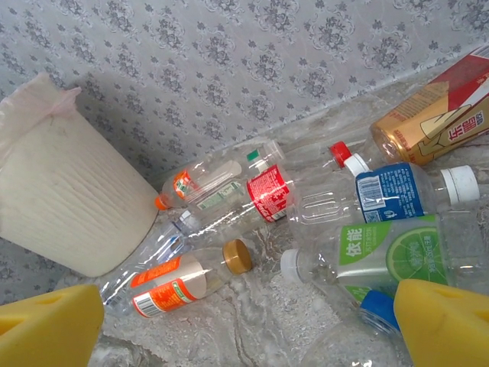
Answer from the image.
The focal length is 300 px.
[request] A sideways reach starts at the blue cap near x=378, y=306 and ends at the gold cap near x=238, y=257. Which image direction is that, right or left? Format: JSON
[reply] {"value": "left"}
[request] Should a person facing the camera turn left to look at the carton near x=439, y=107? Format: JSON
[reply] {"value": "yes"}
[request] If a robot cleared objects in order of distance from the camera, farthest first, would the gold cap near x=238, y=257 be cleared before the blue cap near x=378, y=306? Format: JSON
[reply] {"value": "yes"}
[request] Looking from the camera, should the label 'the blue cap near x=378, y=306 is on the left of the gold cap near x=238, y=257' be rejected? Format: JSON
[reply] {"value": "yes"}
